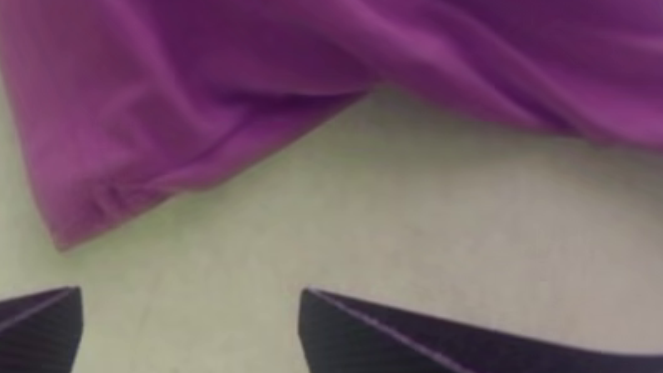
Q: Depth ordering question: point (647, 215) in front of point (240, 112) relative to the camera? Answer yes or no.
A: no
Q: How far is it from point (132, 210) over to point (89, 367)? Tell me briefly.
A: A string stretched from point (132, 210) to point (89, 367) would measure 4.7cm.
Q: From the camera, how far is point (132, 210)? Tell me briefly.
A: In this image, the depth of point (132, 210) is roughly 15.5cm.
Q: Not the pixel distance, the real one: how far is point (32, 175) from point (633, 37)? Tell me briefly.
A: Measured in 3D, the distance from point (32, 175) to point (633, 37) is 24.3cm.
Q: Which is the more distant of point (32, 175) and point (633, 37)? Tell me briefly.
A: For point (32, 175) versus point (633, 37), the deeper object is point (633, 37).
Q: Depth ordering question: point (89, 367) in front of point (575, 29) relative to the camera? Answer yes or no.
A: yes
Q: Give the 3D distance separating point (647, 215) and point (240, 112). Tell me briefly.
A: As the crow flies, point (647, 215) to point (240, 112) is 20.4cm.
